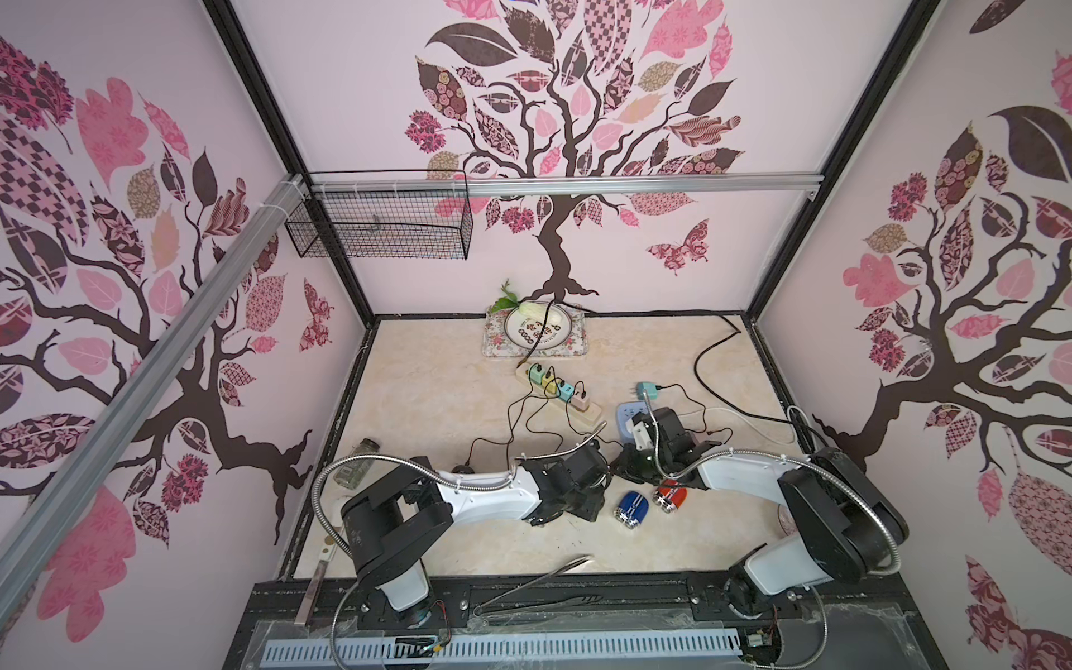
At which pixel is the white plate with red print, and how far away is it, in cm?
(523, 330), 118.2 cm
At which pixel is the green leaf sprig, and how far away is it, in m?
(510, 301), 1.206 m
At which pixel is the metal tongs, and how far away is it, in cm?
(487, 606), 74.0 cm
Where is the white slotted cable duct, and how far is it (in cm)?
(412, 650), 73.6 cm
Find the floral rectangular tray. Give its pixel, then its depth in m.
(496, 342), 1.159 m
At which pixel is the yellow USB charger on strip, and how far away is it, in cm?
(550, 388), 99.2 cm
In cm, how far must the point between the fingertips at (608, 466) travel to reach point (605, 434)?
9.1
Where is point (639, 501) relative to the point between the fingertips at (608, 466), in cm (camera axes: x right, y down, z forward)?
5.4, 5.4, -6.7
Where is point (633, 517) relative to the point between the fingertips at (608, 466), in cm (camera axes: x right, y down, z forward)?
3.8, 7.9, -8.6
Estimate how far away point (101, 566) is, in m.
0.517
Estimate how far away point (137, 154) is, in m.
0.562
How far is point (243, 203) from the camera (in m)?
0.758
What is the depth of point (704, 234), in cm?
110.0
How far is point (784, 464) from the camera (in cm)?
52.4
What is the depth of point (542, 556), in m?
0.808
